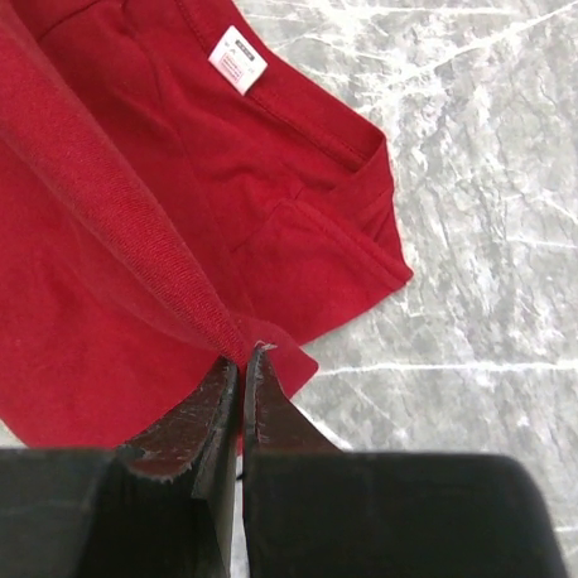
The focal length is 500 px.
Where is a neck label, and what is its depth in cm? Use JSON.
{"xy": [237, 59], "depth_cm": 24.9}
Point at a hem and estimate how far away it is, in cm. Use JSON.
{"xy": [102, 215], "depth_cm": 12.9}
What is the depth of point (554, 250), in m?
0.294
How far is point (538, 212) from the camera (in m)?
0.290
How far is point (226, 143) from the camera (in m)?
0.252
